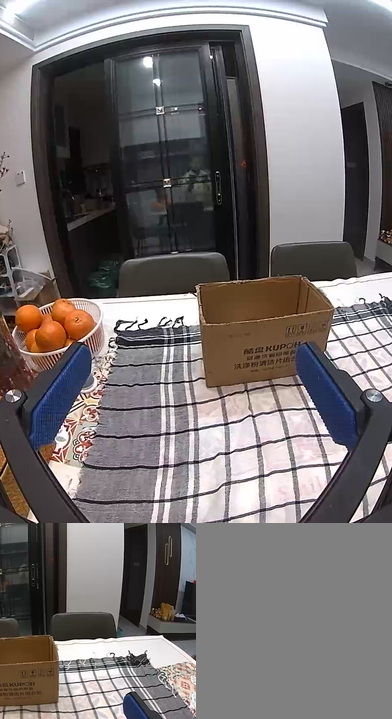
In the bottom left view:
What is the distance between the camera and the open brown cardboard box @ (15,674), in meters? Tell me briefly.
Looking through the camera, the open brown cardboard box @ (15,674) is about 0.334 m away.
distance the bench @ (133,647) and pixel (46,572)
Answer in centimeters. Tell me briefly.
The Euclidean distance from the bench @ (133,647) to pixel (46,572) measures 118.6 cm.
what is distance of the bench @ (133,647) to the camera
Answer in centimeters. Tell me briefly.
The bench @ (133,647) appears at a camera distance of 81.2 cm.
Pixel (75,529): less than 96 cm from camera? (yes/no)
No
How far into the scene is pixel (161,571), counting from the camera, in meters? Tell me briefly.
The camera is separated from pixel (161,571) by 2.755 m.
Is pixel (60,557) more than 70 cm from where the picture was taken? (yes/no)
Yes
